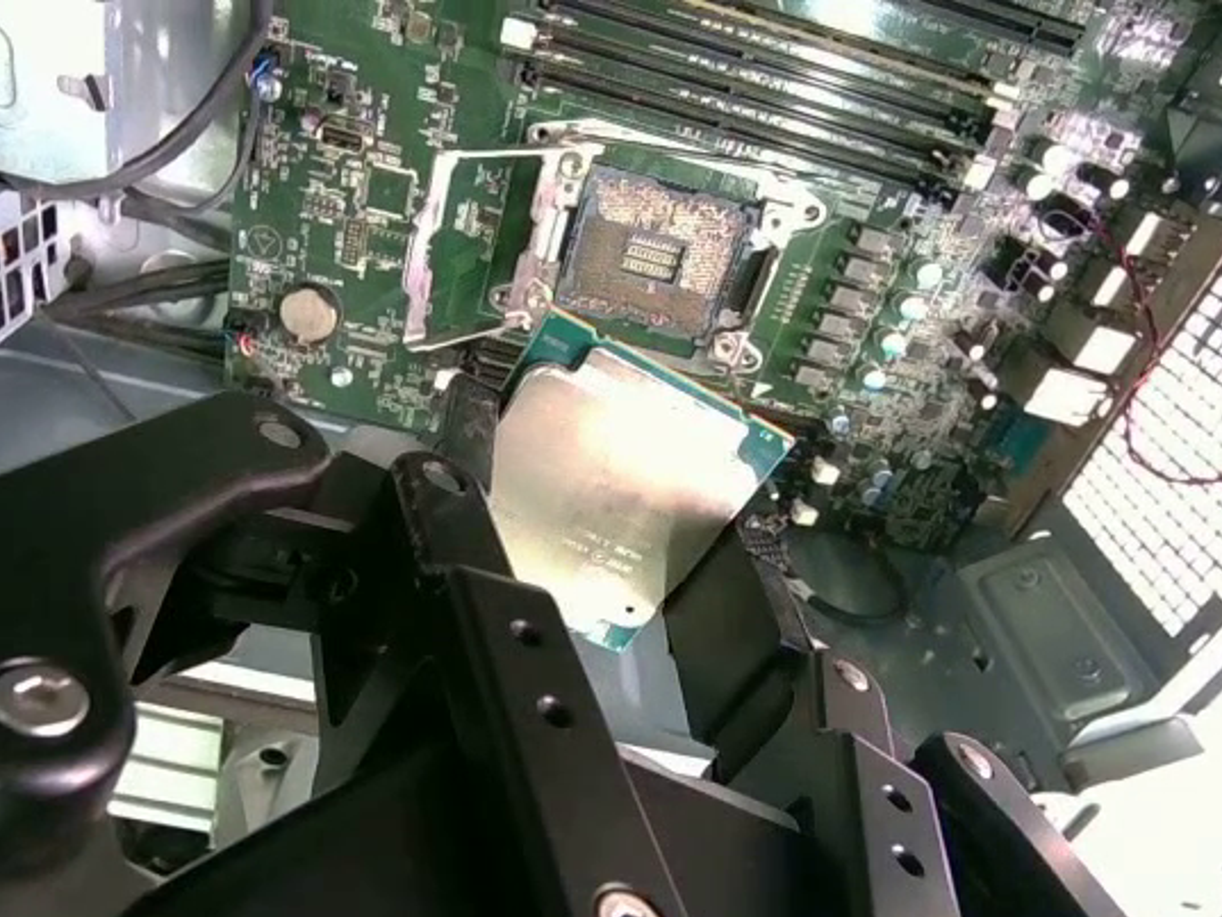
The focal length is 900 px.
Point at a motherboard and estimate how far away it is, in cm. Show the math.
Position in the image: (822, 203)
Edges: (233, 275), (1111, 275)
Apparent size = 1111 − 233 = 878 px
True size ≈ 30.2 cm
Distance from the camera = focal length × true size / apparent size = 900 × 30.2 / 878 = 31.0 cm
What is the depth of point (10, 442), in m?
0.293
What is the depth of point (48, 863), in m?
0.062
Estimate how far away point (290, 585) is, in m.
0.108
